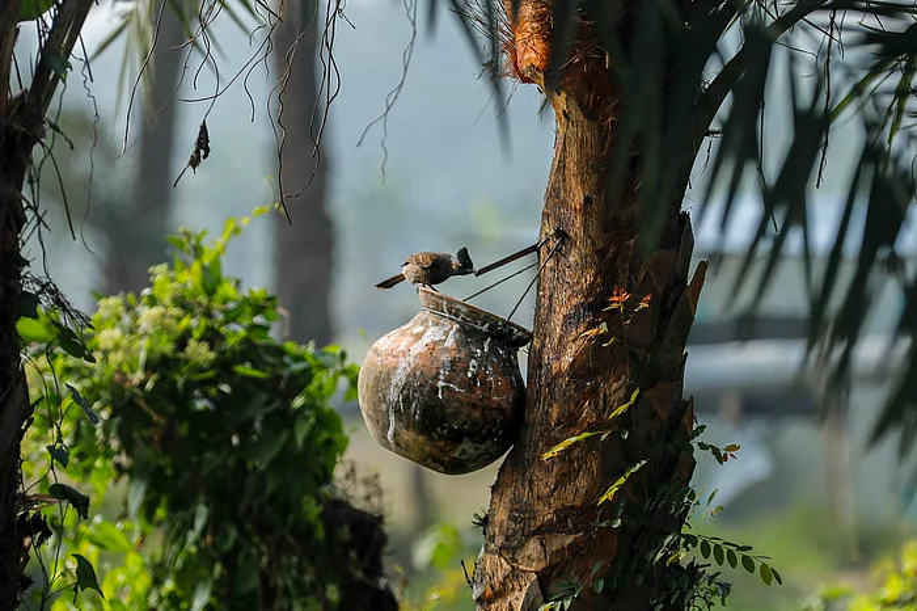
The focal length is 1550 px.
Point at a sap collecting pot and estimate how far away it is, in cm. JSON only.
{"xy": [446, 386], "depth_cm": 253.6}
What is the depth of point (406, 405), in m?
2.56
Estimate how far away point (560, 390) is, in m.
2.52
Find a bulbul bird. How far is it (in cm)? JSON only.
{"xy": [431, 269], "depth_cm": 270.3}
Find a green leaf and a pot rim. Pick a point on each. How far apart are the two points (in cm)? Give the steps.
Green leaf: pixel (569, 443), depth ≈ 245.1 cm
Pot rim: pixel (473, 317), depth ≈ 259.8 cm
Offset across the image ≈ 24.8 cm
Depth offset = 259.8 − 245.1 = 14.7 cm
Total distance = √(offset across the image² + depth offset²) = √(24.8² + 14.7²) = 28.8 cm
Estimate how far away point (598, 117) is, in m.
2.46
